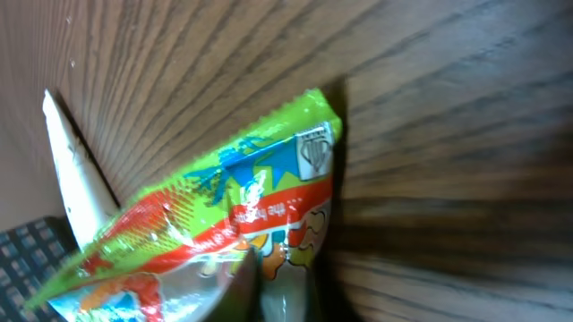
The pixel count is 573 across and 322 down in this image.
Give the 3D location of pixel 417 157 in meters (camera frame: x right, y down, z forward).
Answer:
(0.031, 0.000, 0.068)

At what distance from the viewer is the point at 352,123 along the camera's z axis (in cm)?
7.5

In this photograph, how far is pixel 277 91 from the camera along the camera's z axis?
87 millimetres

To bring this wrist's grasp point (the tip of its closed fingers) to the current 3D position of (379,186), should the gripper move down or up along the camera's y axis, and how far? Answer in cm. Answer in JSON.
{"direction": "up", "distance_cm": 2.8}

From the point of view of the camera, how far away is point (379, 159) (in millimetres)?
75

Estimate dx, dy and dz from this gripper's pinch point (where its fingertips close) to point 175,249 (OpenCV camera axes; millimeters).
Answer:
(-51, 7, 40)

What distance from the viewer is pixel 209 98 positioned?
0.361 feet

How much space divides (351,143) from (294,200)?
0.023 meters

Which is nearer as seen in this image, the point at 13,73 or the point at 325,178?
the point at 325,178

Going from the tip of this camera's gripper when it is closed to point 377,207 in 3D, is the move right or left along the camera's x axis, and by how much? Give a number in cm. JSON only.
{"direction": "right", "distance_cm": 2.6}

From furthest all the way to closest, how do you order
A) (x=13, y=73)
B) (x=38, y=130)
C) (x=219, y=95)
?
(x=38, y=130) > (x=13, y=73) > (x=219, y=95)

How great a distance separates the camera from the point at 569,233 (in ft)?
0.181

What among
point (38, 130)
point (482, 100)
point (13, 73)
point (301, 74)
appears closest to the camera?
point (482, 100)

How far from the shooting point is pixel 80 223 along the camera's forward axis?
10.48 inches

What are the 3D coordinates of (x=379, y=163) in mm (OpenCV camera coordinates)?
(25, 1, 75)

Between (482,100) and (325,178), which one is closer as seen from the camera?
(482,100)

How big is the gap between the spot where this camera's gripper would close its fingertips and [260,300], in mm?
33

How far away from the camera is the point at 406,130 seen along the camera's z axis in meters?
0.067

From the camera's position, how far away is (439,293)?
3.17 inches

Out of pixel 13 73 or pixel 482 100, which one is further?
pixel 13 73

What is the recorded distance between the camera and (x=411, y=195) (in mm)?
73

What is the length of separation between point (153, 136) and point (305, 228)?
0.109 meters

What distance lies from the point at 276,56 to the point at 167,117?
77mm

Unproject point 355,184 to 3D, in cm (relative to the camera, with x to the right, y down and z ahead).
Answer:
(2.1, 0.7, 8.3)

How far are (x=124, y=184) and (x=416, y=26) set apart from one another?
0.235m
